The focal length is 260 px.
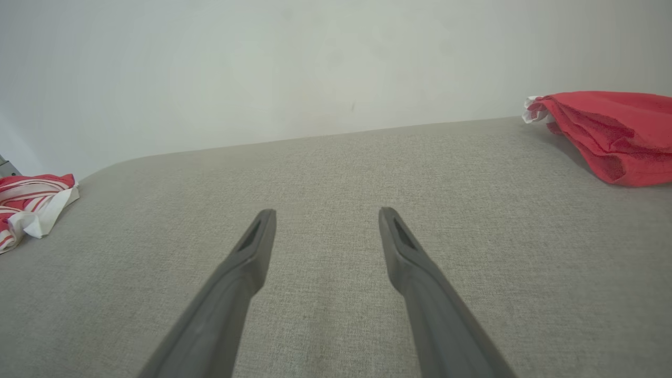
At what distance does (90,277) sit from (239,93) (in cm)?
47.9

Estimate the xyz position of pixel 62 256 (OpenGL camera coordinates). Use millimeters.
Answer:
(-309, -75, -273)

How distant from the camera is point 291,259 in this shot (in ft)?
0.67

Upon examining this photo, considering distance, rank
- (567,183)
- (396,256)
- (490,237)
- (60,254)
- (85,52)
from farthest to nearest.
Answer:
(85,52) → (60,254) → (567,183) → (490,237) → (396,256)

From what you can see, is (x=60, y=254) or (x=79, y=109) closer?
(x=60, y=254)

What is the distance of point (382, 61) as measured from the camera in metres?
0.52

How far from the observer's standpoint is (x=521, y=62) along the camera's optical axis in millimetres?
471

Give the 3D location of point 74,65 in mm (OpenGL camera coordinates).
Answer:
(-667, 317, -647)

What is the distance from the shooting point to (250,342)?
0.521ft

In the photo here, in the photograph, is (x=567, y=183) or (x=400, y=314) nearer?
(x=400, y=314)

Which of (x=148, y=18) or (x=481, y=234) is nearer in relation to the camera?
(x=481, y=234)

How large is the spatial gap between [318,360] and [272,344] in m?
0.03

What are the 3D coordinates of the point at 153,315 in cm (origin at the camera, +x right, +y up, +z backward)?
(-14.2, -9.8, -19.0)

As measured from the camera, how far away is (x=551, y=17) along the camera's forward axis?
1.408 feet

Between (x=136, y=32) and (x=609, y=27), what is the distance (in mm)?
919

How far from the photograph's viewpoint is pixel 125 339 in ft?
0.58

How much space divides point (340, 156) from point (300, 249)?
6.59 inches

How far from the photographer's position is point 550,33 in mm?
441

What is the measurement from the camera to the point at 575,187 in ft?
0.70

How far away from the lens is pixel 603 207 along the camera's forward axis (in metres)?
0.19

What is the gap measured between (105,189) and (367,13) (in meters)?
0.54

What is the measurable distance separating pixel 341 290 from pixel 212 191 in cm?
22.4

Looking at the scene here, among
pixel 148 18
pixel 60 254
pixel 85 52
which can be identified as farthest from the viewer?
pixel 85 52
